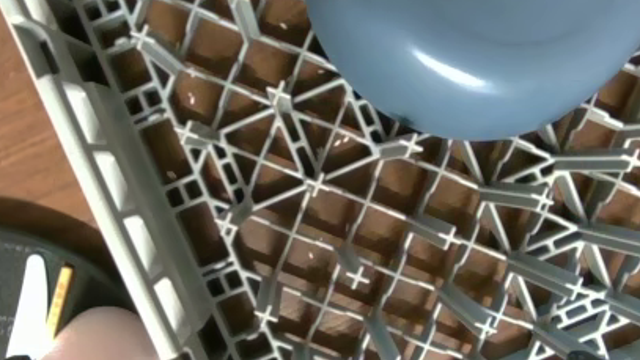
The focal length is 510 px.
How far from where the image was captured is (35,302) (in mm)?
346

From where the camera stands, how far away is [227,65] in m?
0.351

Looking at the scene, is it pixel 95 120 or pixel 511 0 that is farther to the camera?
pixel 95 120

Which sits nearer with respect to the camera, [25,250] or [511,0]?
[511,0]

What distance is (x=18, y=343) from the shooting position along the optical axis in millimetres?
347

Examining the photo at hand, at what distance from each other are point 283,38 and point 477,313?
0.723 ft

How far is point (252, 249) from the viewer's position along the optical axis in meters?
0.357

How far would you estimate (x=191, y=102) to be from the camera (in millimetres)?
350

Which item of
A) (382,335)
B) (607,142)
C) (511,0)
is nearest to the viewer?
(511,0)

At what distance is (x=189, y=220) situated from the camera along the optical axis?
34.9 centimetres

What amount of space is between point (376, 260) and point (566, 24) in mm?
187

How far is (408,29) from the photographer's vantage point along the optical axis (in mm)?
255

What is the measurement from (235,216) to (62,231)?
129 mm

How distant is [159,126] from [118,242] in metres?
0.113

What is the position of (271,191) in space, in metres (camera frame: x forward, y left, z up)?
(0.352, 0.034, -0.008)

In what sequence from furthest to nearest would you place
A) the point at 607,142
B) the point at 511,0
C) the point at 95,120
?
the point at 607,142 → the point at 95,120 → the point at 511,0

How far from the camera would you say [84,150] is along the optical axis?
25.8cm

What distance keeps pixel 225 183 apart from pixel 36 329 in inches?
6.71

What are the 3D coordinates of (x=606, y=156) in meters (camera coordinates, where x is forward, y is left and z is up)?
(0.322, -0.176, 0.014)

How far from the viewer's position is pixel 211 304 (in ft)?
1.113

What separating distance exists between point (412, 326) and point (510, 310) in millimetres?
70

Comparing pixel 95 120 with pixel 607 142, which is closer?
pixel 95 120

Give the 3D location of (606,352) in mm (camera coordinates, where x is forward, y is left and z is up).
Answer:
(364, -204, -124)
